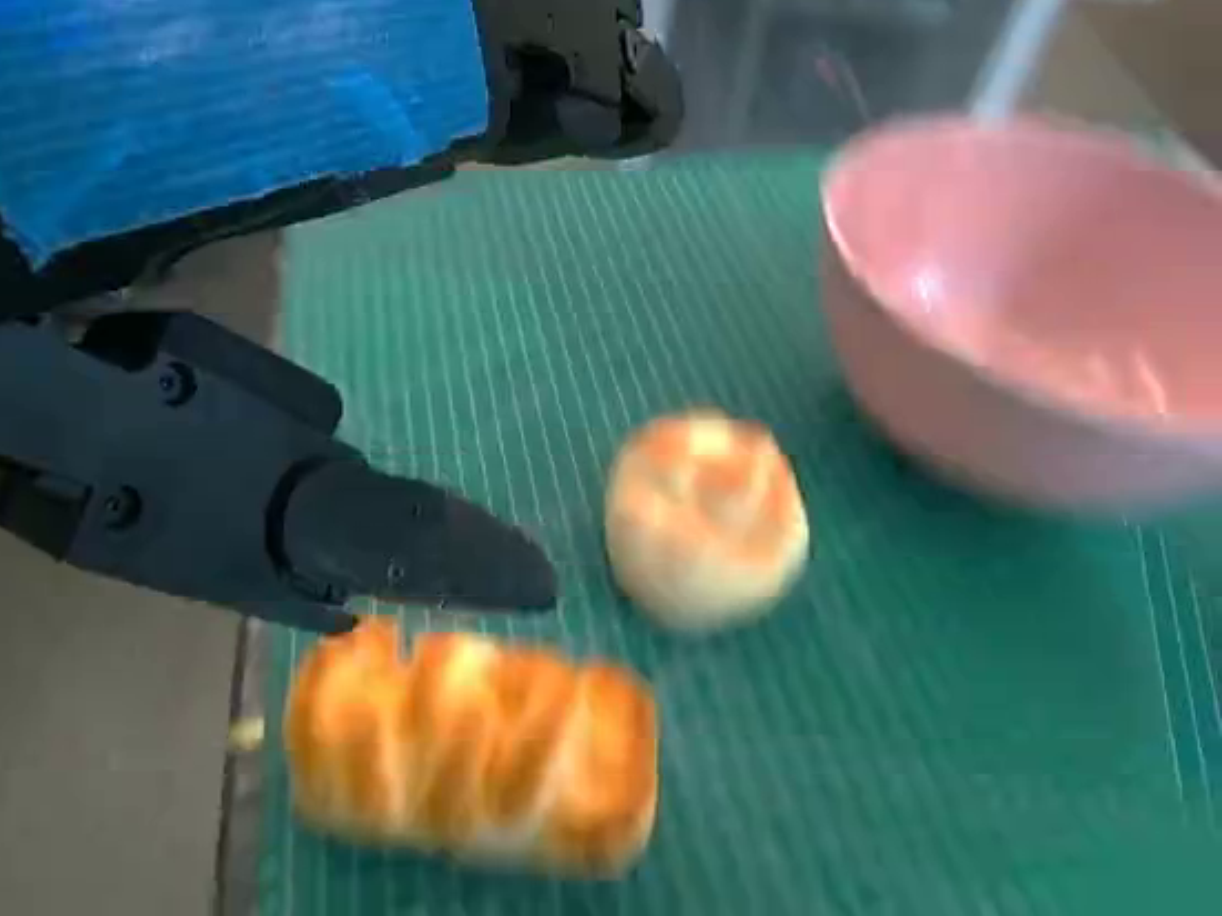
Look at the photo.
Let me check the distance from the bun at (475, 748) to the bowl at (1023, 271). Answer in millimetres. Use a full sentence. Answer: Taking depth into account, the bun at (475, 748) and the bowl at (1023, 271) are 357 mm apart.
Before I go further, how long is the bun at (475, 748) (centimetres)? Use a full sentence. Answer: The longest measurement of the bun at (475, 748) is around 10.8 cm.
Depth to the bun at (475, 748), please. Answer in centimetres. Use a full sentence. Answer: The range from the camera to the bun at (475, 748) is 24.4 cm.
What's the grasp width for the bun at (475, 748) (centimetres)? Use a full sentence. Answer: A gripper closing on the bun at (475, 748) needs an opening of about 6.0 cm.
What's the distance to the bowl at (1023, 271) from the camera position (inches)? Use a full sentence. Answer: From where the picture was taken, the bowl at (1023, 271) is about 16.8 in away.
